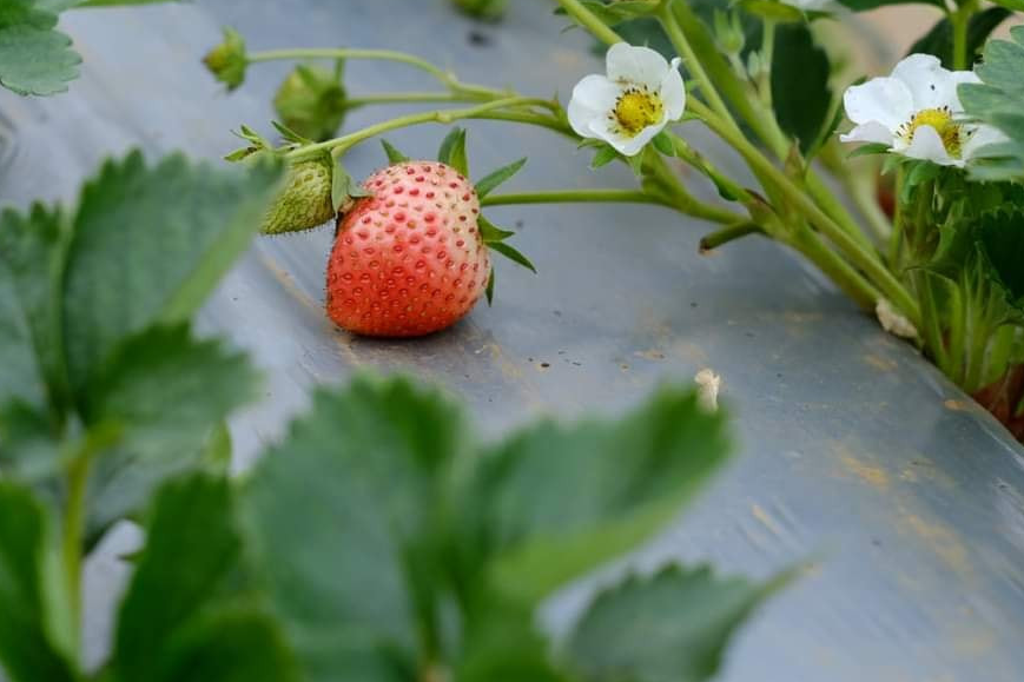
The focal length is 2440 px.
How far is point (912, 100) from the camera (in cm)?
44.3
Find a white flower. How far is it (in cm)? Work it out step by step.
Position in the image: (917, 112)
Opposite edges: (844, 95), (1002, 134)
Span in pixels = √((1002 − 844)² + (134 − 95)²) = 163 px
Real span ≈ 2.9 cm
Distance = focal length × real span / span in pixels = 2440 × 2.9 / 163 = 43.4 cm
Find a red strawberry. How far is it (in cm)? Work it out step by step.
Position in the image: (408, 253)
Opposite edges: (361, 335), (454, 170)
Span in pixels = √((454 − 361)² + (335 − 170)²) = 189 px
Real span ≈ 3.5 cm
Distance = focal length × real span / span in pixels = 2440 × 3.5 / 189 = 45.2 cm
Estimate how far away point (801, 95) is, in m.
0.509
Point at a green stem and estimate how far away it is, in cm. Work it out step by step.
Position in the image: (414, 120)
Opposite edges: (284, 154), (539, 100)
Span in pixels = √((539 − 284)² + (154 − 100)²) = 261 px
Real span ≈ 4.8 cm
Distance = focal length × real span / span in pixels = 2440 × 4.8 / 261 = 44.9 cm
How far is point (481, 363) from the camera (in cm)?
45.1
